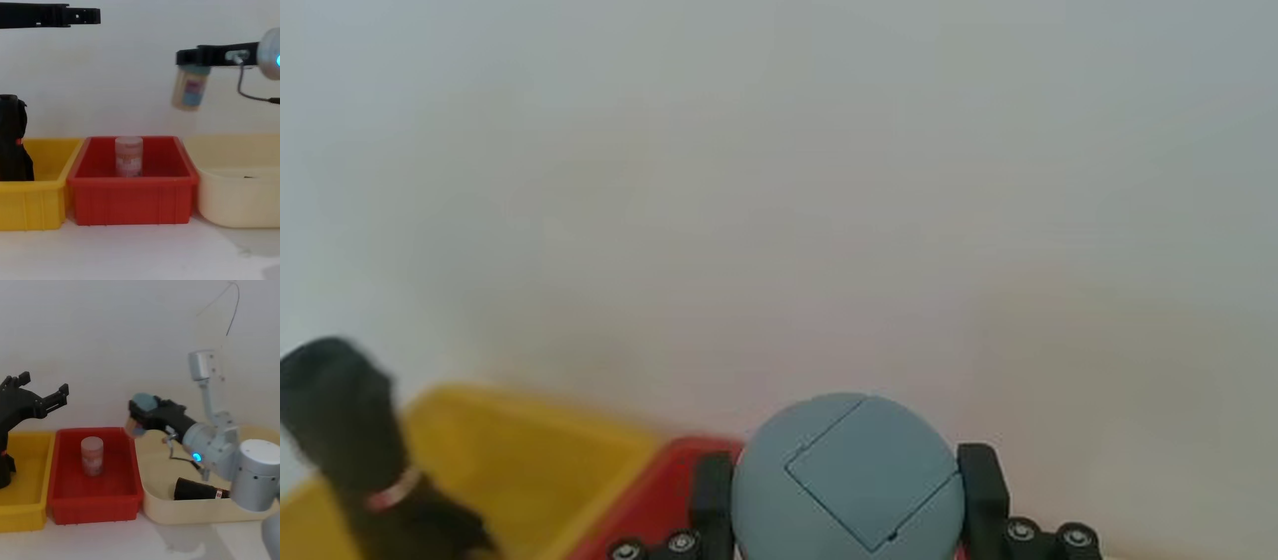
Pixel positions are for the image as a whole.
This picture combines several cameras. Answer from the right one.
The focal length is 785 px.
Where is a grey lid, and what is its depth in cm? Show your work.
Pixel: (846, 506)
Opposite edges: (732, 516), (963, 516)
Apparent span = 963 - 732 = 231 px
True span ≈ 4.6 cm
Depth = focal length · true span / apparent span = 785 · 4.6 / 231 = 15.6 cm
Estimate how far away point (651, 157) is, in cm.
33.8
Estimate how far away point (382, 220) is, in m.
0.48
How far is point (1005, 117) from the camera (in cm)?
25.7
